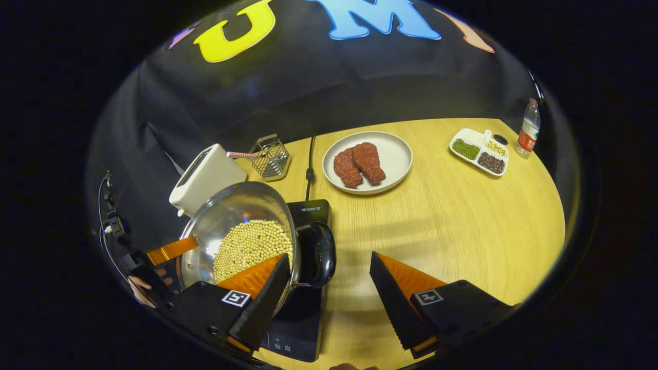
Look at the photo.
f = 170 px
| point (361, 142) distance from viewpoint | 41.8 centimeters |
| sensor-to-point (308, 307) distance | 16.6 centimeters |
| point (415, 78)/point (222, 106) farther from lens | Point (222, 106) |
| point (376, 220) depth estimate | 27.8 centimeters |
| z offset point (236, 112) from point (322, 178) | 7.2 centimeters |
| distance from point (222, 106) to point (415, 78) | 65.4 centimeters |
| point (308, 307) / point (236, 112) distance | 65.1 centimeters |
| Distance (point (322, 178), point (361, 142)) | 15.5 centimeters |
